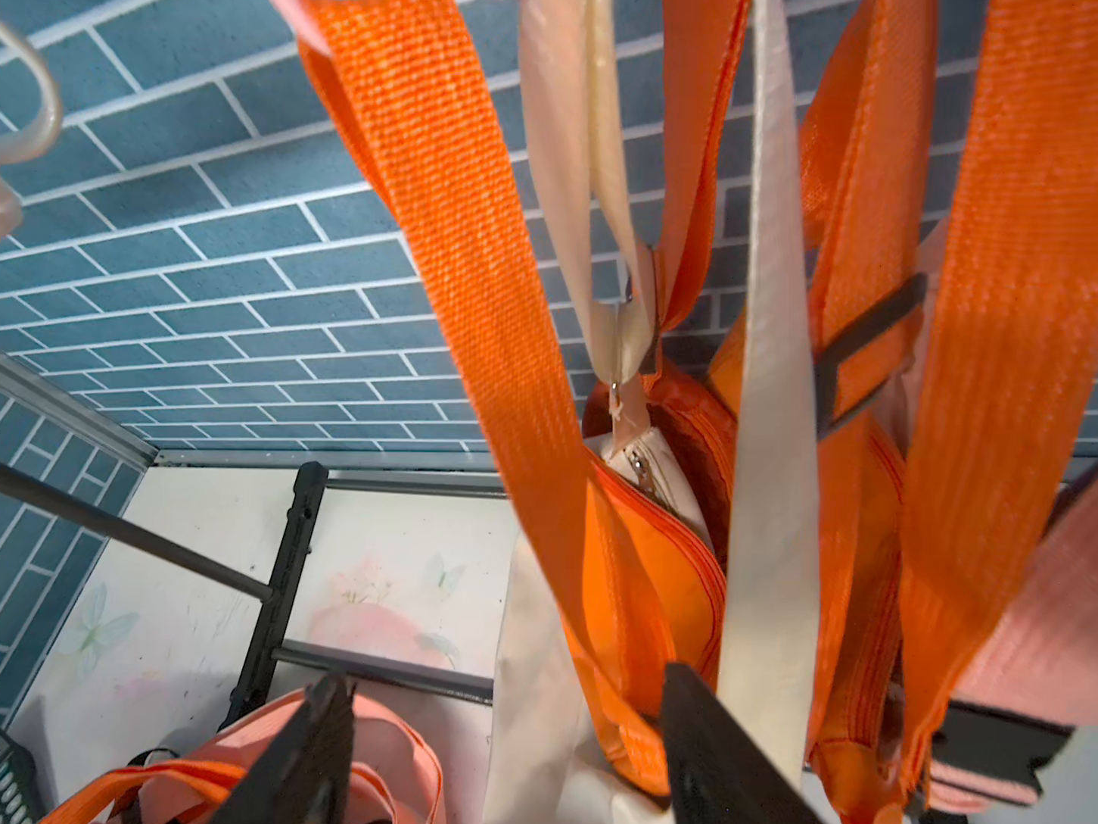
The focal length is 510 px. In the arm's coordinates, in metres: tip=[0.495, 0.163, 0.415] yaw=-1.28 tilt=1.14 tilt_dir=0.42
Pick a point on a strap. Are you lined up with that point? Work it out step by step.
Strap: pixel (1087, 81)
Where the gripper would land if it went straight down: (625, 780)
Offset right in the image ≈ 0.114 m
Offset up in the image ≈ 0.072 m
Image right, in the arm's axes = (cos(yaw), sin(yaw)) = (cos(-1.28), sin(-1.28)) = (0.287, -0.958)
Image up, in the arm's axes = (-sin(yaw), cos(yaw)) = (0.958, 0.287)
Move = offset right · image right + offset up · image up = 0.114 · (0.287, -0.958) + 0.072 · (0.958, 0.287) = (0.102, -0.089) m
New position = tip + move = (0.495, 0.163) + (0.102, -0.089) = (0.597, 0.074) m
Length of the move = √(0.102² + (-0.089)²) = 0.135 m
Lined up (within 0.02 m)? 0.135 ≥ 0.02, so no
